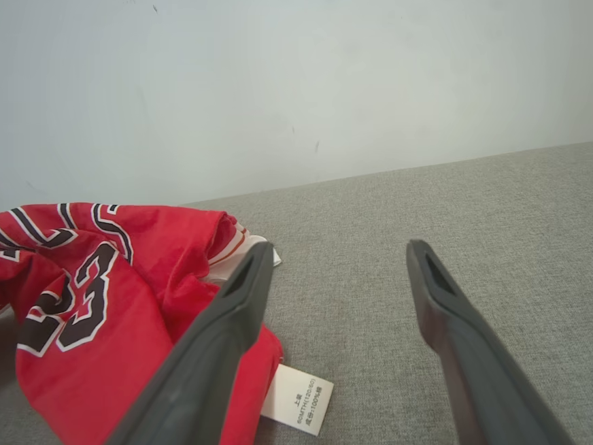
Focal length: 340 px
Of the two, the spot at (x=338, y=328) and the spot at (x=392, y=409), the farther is the spot at (x=338, y=328).
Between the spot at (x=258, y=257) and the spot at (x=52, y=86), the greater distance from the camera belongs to the spot at (x=52, y=86).
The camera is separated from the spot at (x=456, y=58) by 448 millimetres.
